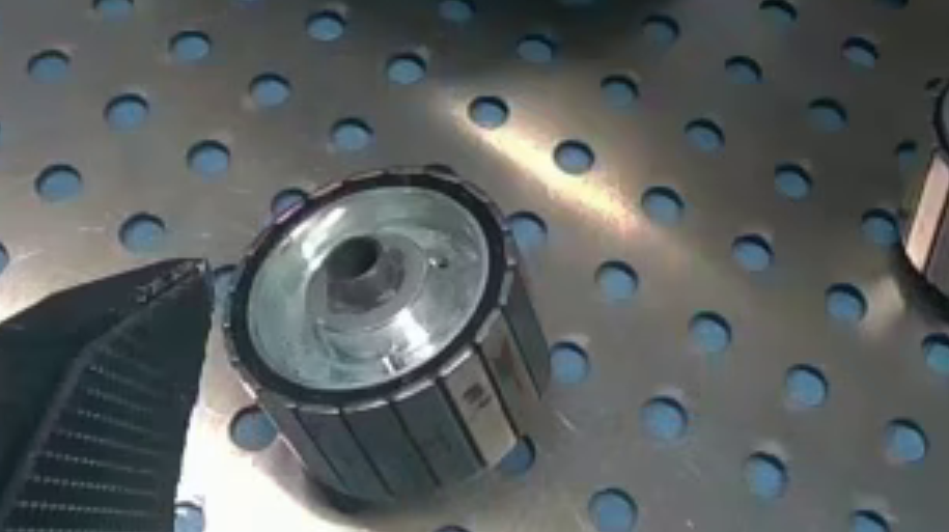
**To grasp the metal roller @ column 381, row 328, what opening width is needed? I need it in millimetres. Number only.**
40

